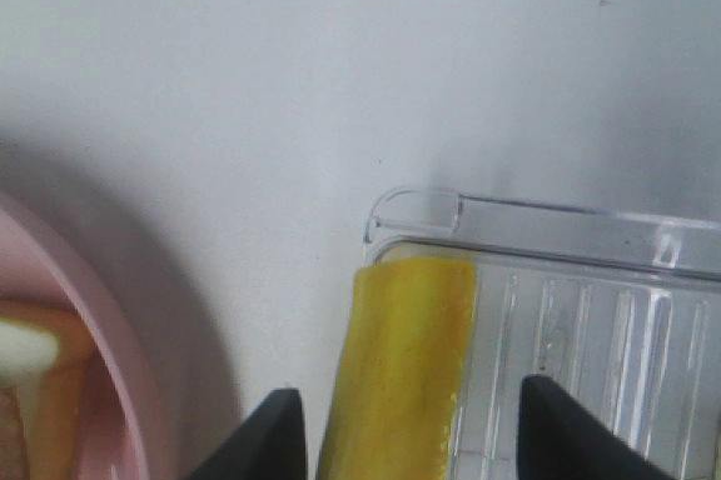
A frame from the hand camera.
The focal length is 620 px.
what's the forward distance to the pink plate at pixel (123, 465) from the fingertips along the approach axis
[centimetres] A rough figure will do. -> 6 centimetres
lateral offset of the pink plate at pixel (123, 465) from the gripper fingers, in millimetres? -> left: 82 millimetres
